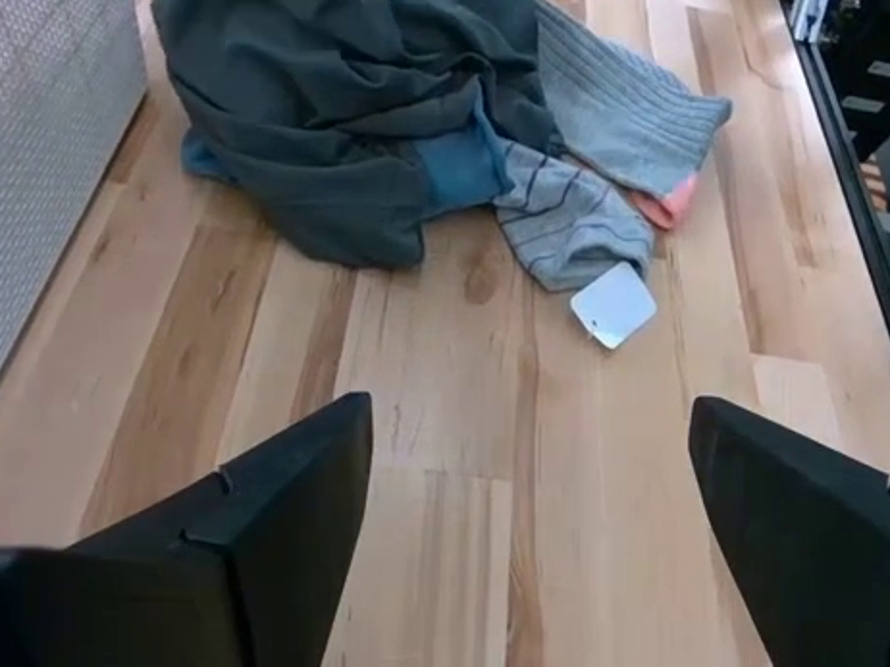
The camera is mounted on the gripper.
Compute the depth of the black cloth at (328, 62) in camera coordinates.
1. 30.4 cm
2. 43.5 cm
1. 30.4 cm
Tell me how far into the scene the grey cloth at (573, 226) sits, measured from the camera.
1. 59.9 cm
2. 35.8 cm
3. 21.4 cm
2. 35.8 cm
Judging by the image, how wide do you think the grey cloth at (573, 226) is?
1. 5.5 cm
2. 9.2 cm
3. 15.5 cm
2. 9.2 cm
